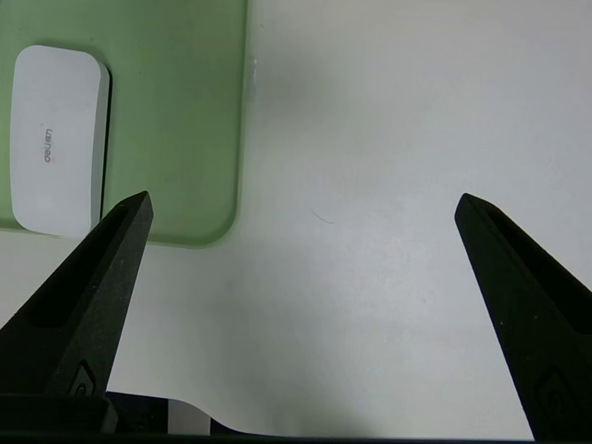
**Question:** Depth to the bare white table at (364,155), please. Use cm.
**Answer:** It's about 29.7 centimetres away.

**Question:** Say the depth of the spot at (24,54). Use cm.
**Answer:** Depth: 25.8 centimetres.

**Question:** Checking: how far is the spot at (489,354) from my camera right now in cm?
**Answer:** 32.0 centimetres.

